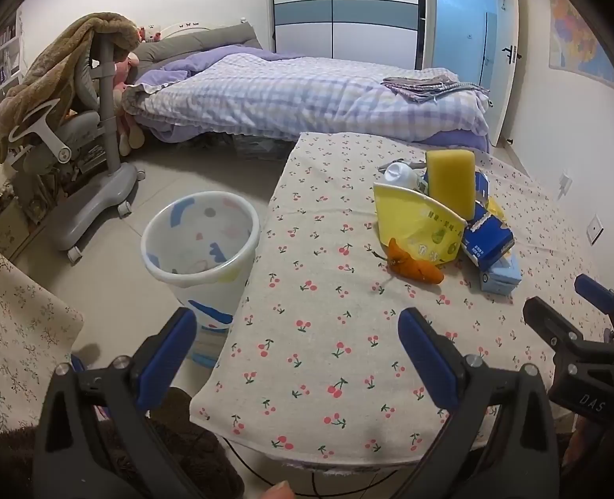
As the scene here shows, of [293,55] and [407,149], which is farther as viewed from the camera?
[293,55]

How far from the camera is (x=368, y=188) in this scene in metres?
0.372

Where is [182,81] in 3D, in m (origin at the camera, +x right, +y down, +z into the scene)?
(-0.611, -0.828, 0.874)

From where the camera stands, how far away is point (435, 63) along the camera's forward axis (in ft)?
6.469

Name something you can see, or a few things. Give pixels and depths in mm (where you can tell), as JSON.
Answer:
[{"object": "white patterned bin", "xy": [200, 238], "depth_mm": 439}, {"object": "grey chair", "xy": [77, 134]}, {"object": "sponge", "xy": [450, 181], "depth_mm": 237}]

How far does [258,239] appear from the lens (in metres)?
0.323

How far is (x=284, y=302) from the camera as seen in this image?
0.242m

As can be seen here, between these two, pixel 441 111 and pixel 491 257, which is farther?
pixel 441 111

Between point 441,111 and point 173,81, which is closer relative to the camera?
point 441,111

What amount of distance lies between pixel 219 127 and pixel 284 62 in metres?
0.926

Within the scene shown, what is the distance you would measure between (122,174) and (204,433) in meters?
1.111

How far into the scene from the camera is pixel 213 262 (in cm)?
49.6

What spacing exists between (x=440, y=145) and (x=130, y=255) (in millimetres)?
1006

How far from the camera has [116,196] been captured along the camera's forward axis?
785 millimetres

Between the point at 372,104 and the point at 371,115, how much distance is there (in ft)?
0.132

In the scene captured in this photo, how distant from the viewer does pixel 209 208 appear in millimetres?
404

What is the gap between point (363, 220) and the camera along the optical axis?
1.041 feet

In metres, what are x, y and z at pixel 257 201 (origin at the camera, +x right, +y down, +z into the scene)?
(-0.182, -0.175, 0.870)
